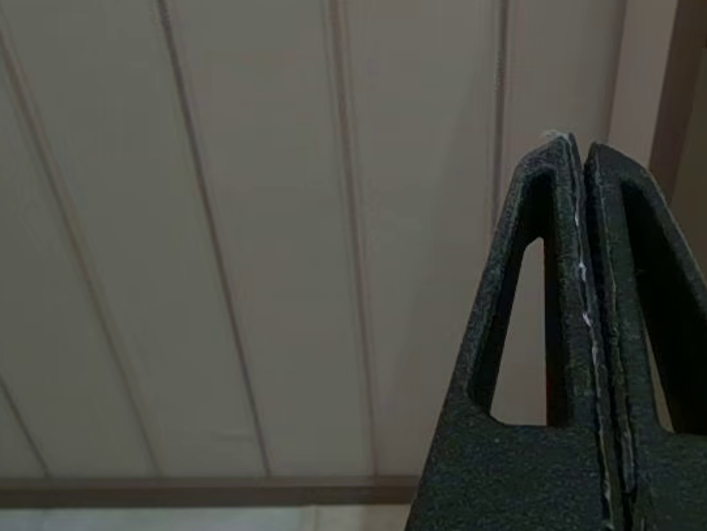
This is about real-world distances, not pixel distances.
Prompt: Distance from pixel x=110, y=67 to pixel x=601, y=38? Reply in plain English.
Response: ~0.36 meters

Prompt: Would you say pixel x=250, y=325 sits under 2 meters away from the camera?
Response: yes

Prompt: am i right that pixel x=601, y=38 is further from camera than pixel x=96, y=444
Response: no

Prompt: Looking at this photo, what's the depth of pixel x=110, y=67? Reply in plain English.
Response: The camera is 0.66 meters from pixel x=110, y=67.

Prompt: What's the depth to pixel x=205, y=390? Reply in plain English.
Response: Estimated at 0.90 meters.

